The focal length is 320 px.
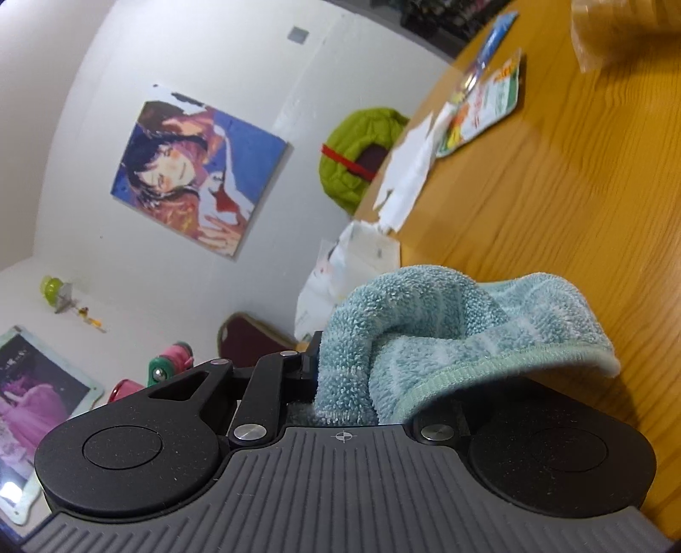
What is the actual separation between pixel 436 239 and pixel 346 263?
10.5cm

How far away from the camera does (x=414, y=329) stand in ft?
0.323

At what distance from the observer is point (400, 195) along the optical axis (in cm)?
48.0

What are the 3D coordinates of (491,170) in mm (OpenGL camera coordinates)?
(138, 98, -273)

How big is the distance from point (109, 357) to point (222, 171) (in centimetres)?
137.8

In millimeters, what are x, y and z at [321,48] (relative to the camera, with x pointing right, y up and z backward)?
(-157, 1299, -1517)

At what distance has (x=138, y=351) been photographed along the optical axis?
173.4cm

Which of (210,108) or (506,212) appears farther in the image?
(210,108)

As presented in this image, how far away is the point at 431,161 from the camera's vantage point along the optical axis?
428 millimetres

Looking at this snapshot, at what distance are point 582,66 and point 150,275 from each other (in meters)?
2.222

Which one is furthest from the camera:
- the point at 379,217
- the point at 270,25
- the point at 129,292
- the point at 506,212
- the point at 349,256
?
the point at 129,292

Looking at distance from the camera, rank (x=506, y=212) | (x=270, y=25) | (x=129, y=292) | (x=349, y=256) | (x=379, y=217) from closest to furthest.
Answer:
(x=506, y=212), (x=349, y=256), (x=379, y=217), (x=270, y=25), (x=129, y=292)

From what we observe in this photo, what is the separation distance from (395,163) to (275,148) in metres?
1.240

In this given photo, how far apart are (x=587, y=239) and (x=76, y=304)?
2.591 m

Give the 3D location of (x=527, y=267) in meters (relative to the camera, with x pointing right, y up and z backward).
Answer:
(0.116, 0.003, -0.182)

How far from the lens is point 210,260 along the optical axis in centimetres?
182.4

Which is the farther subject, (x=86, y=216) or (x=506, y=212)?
(x=86, y=216)

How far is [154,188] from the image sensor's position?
64.70 inches

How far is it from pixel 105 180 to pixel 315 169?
4.630 feet

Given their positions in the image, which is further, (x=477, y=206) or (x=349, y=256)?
(x=349, y=256)

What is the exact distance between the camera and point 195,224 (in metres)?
1.743

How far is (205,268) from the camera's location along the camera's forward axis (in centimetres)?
183.5

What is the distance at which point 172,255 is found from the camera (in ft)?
5.847
